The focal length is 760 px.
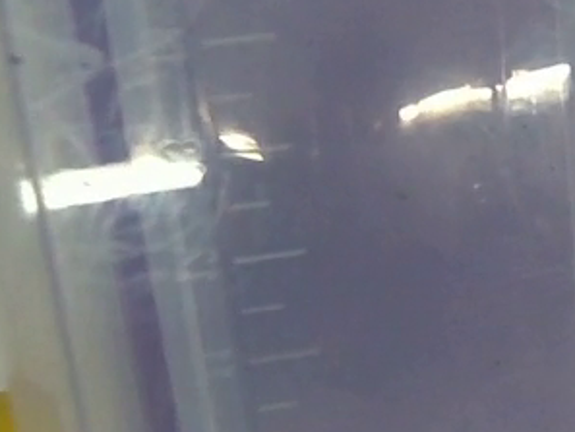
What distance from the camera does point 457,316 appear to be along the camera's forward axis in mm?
205

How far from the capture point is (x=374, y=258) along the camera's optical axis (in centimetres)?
20.3

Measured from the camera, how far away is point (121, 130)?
0.199 meters

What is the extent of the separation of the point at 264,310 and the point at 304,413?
31 mm

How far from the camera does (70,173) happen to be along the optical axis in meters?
0.203

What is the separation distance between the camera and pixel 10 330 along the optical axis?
0.214 meters

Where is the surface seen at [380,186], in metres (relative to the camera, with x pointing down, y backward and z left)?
(-0.008, -0.198, -0.024)

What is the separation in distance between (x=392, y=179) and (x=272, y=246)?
0.036m

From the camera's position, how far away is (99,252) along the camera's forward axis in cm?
20.7

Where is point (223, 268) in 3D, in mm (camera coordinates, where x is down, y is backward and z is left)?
(13, -206, 16)

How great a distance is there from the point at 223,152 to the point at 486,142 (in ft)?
0.223

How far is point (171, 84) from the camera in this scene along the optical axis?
0.196 m

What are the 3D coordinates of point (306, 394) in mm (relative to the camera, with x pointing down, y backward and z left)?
(48, -213, -6)

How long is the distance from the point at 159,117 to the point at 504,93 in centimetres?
8.8

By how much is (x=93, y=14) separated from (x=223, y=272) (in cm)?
7.3

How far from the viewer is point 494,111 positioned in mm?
192

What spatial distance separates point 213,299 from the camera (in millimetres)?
208

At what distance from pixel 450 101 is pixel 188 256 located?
3.11 inches
